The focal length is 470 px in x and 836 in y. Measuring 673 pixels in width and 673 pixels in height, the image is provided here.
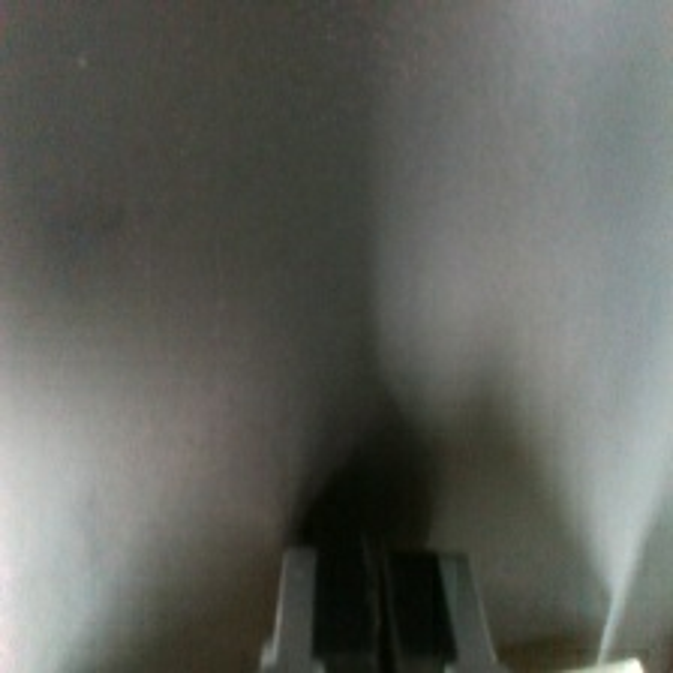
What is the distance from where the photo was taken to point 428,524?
8.1 centimetres

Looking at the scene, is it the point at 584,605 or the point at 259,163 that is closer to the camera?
the point at 259,163

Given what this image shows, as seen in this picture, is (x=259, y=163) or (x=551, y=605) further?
(x=551, y=605)

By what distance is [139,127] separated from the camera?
0.058m

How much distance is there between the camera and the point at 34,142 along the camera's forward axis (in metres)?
0.057

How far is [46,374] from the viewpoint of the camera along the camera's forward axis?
0.066 metres

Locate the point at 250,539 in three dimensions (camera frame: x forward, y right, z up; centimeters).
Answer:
(7.9, -1.5, -2.0)

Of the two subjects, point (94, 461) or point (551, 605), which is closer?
point (94, 461)

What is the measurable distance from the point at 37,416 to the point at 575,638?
103 mm

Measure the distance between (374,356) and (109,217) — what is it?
0.038 metres

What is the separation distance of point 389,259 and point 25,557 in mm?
62

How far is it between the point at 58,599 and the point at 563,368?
0.085 metres

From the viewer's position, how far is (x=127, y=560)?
7.6 cm

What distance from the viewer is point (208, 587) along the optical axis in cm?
7.9

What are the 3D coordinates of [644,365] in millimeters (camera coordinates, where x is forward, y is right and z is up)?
(81, 51, -3)

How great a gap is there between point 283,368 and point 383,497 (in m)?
0.021

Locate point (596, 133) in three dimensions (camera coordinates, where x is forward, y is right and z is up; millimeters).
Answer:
(67, 36, 16)

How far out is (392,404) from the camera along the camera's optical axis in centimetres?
7.6

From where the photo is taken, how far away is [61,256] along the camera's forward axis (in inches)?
2.41

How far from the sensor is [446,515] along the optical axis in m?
0.083
